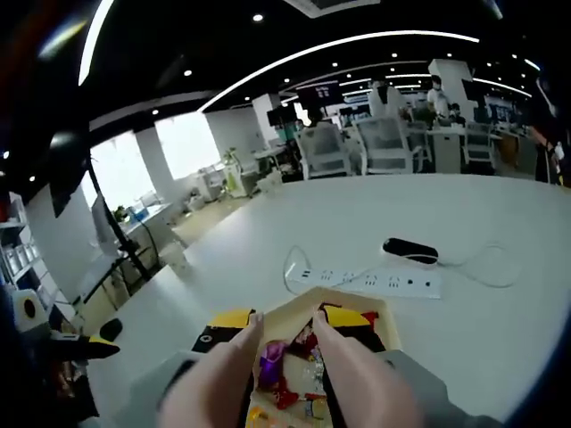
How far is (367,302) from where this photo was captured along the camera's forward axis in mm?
233

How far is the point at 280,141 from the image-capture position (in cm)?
416.2

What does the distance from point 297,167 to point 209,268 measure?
3.842m

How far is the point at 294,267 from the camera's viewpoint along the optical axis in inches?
15.31

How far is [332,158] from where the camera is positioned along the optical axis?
181.0 centimetres

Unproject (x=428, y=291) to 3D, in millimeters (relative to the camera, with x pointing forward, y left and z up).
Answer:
(227, -224, -113)

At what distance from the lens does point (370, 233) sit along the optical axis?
16.27 inches

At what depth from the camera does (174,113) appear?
12.709 feet

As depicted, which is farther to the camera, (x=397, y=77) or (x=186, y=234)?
(x=397, y=77)

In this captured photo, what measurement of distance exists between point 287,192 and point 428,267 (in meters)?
0.675

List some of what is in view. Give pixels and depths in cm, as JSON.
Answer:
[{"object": "power strip", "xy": [366, 281], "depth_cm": 29.7}, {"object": "tray", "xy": [387, 329], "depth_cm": 19.0}]

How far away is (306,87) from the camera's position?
2.083 m

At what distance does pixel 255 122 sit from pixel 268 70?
252.2 cm

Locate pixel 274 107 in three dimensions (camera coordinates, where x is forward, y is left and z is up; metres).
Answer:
(5.399, 0.482, 3.732)

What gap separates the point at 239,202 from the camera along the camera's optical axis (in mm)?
3697

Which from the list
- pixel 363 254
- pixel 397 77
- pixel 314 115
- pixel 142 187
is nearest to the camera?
pixel 363 254

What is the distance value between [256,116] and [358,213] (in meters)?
6.878

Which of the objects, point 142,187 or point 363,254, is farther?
point 142,187
